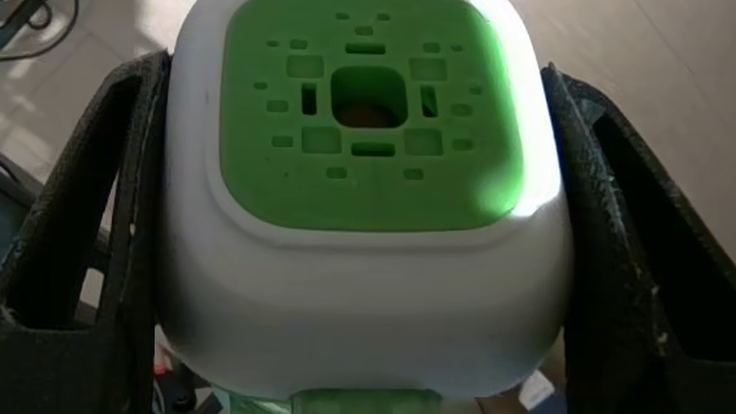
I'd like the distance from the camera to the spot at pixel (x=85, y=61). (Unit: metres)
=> 1.08 metres
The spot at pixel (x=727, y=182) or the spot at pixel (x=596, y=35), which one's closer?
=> The spot at pixel (x=596, y=35)
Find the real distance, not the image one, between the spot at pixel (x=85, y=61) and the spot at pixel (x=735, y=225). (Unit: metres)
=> 1.18 metres
